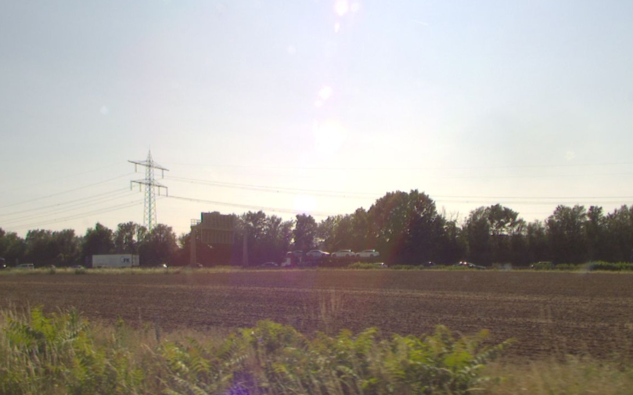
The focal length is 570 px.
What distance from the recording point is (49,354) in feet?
22.0

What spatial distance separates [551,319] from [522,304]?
4985mm

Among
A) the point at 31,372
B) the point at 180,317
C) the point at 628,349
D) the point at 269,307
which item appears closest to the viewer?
the point at 31,372

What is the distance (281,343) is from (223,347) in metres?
0.93

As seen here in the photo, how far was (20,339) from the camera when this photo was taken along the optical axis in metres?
6.75

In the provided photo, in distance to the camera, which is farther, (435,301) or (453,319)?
(435,301)

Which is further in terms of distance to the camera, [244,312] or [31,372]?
[244,312]

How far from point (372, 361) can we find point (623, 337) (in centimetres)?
827

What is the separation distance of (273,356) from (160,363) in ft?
3.96

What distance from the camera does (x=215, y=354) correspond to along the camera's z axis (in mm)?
6690

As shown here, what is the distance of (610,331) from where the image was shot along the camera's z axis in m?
12.4

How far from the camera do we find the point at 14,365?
5859 mm

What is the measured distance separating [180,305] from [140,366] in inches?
427

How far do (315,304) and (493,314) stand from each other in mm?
5433

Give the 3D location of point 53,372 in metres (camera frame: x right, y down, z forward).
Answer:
(-3.23, 2.06, 6.59)

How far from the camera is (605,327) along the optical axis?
1305cm

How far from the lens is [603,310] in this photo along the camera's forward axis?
17353 mm

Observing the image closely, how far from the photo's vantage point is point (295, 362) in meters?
5.96

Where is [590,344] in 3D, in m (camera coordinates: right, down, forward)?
(4.86, 2.55, 10.37)

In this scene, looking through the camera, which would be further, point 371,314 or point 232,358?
point 371,314

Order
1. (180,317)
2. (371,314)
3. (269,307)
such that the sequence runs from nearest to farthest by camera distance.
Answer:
1. (180,317)
2. (371,314)
3. (269,307)

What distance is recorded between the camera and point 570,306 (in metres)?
19.1

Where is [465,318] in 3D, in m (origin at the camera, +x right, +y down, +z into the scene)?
(3.75, 2.96, 14.54)
